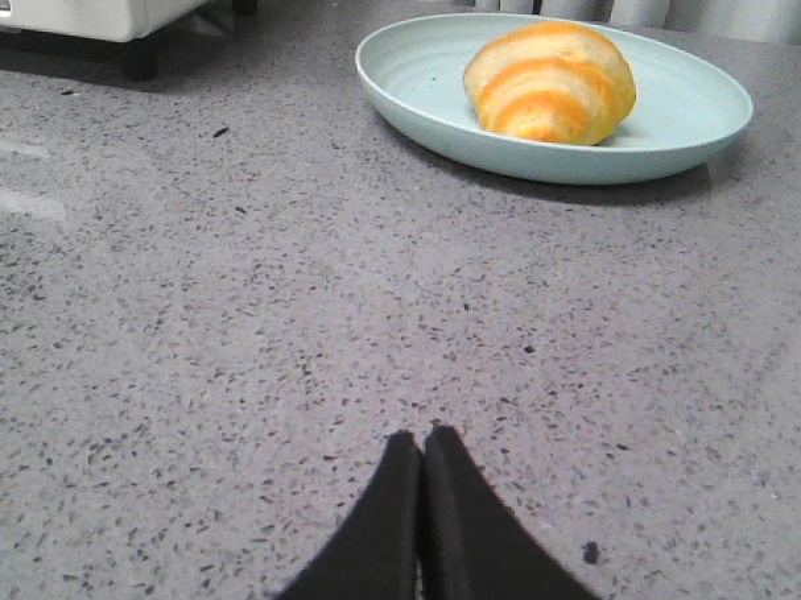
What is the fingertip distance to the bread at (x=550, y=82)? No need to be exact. About 224 mm straight-line.
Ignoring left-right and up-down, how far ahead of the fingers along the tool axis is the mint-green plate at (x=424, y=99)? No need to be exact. 277 mm more.
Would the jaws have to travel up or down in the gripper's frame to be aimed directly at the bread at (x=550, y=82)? It's up in the gripper's frame.
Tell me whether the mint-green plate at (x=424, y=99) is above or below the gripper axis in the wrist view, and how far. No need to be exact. Nudge it 50 mm up.
